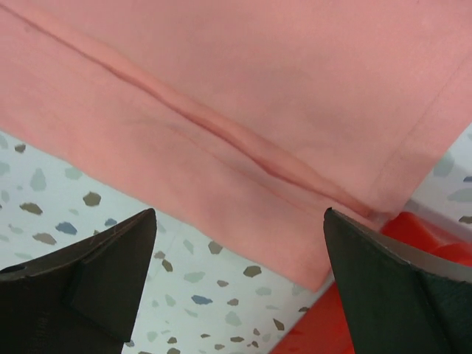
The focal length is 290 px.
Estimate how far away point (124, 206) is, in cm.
23.1
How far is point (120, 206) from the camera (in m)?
0.23
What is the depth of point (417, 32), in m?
0.16
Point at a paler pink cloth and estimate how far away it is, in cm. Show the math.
Position in the image: (245, 116)
Opposite edges: (33, 144), (449, 144)
Span in pixels = 449 - 33 = 416 px
Physical span: about 29.2 cm
Depth = focal length * physical span / span in pixels = 290 * 29.2 / 416 = 20.4 cm
